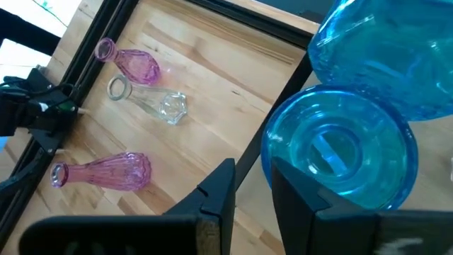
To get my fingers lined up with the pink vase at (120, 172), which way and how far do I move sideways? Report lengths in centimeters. Maybe 19.2 cm to the left.
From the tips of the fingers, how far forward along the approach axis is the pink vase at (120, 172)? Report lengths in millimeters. 227 mm more.
